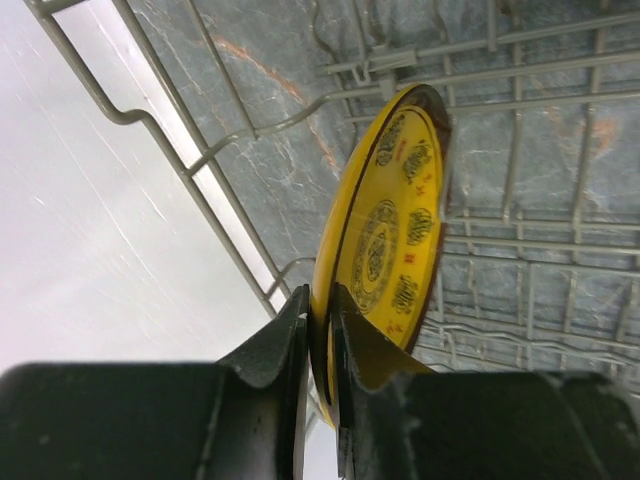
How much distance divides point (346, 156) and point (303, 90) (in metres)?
0.05

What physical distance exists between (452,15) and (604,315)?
20.4 centimetres

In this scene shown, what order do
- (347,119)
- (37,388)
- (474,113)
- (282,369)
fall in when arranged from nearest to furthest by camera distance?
(37,388), (282,369), (474,113), (347,119)

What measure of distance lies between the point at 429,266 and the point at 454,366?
0.18 m

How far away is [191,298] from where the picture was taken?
13.77 inches

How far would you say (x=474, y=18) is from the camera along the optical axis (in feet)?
0.54

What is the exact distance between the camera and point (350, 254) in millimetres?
173

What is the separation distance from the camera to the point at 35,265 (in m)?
0.25

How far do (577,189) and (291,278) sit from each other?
0.887 ft

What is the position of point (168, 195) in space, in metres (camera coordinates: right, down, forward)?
(-0.130, -0.038, 0.323)

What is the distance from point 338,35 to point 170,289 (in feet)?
0.79

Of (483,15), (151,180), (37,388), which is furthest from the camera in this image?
(151,180)

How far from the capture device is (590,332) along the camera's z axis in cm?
26.1

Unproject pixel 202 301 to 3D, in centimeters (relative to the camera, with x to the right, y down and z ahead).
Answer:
(-11.3, 5.5, 35.9)

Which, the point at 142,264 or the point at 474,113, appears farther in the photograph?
the point at 142,264

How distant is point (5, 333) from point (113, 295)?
6.7 cm

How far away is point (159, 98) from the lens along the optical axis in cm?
29.9

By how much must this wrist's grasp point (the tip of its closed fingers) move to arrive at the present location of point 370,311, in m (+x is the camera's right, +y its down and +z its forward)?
(0.026, 0.019, 0.060)

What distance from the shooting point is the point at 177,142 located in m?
0.33

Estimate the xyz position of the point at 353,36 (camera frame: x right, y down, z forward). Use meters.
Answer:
(0.014, -0.102, 0.194)

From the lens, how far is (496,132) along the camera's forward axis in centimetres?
19.5

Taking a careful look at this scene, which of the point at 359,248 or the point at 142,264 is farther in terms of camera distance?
the point at 142,264

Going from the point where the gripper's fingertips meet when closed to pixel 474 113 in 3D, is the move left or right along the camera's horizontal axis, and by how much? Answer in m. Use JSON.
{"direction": "right", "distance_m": 0.076}

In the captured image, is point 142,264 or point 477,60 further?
point 142,264

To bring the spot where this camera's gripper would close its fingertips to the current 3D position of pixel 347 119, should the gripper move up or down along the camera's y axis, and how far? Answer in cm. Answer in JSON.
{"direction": "up", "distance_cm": 9.1}

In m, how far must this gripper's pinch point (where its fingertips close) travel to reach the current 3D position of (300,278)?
0.25

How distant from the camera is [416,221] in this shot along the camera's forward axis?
0.730 ft
